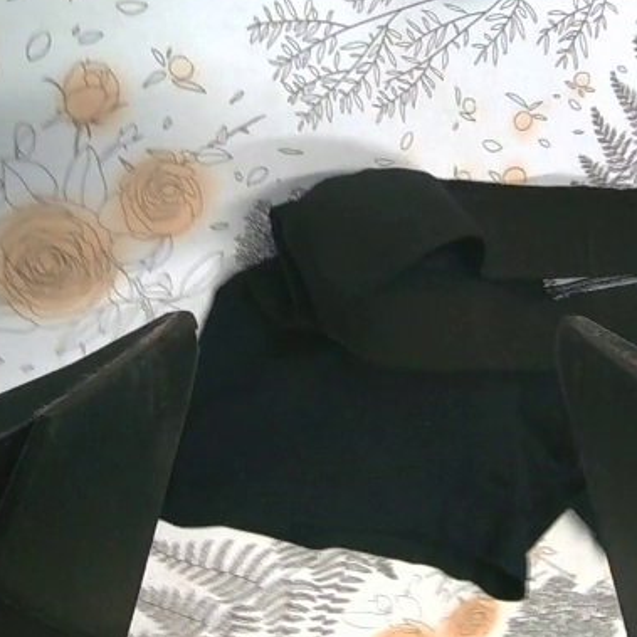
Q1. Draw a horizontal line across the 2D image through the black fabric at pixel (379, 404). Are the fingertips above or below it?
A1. above

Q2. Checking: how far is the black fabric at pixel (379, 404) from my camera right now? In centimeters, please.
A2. 26.5

